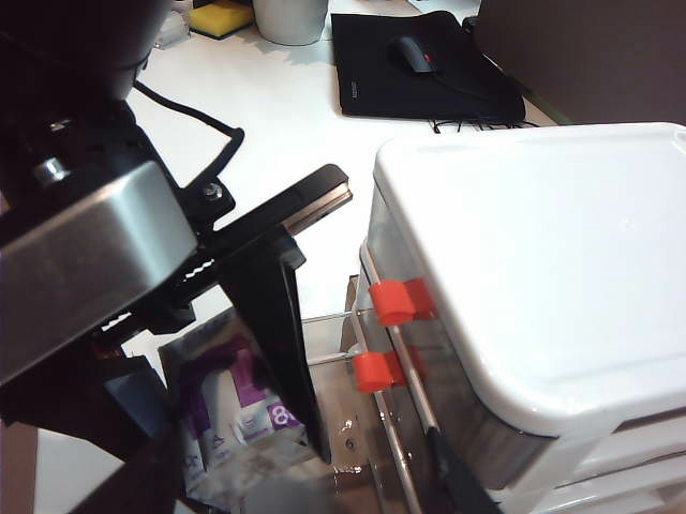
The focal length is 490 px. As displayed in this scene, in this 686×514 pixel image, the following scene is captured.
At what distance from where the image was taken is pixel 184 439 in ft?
0.607

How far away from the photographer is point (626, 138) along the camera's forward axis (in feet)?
0.750

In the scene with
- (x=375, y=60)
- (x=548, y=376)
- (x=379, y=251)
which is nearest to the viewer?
(x=548, y=376)

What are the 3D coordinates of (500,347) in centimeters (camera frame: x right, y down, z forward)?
(4.3, 2.6, 13.9)

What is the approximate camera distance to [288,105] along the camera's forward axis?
28.67 inches

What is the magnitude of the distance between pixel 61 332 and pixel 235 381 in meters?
0.072

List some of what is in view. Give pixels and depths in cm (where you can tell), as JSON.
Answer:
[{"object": "purple-printed pack", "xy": [232, 412], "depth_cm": 17.7}, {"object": "mouse", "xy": [419, 63], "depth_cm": 78.5}, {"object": "clear tray", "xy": [364, 449]}]

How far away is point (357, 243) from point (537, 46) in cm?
48.7

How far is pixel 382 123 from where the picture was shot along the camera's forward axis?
28.21 inches

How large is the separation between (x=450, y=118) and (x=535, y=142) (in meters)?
0.544

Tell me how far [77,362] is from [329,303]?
306mm

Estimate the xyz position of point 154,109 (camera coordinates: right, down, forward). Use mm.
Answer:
(-271, -204, 684)

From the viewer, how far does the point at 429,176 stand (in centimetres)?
19.3

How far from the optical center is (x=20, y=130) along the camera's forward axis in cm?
13.7

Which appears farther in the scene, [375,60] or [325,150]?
[375,60]

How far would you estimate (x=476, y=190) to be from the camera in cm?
19.1

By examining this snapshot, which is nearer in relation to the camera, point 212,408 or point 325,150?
point 212,408

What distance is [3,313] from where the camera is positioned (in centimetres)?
11.2
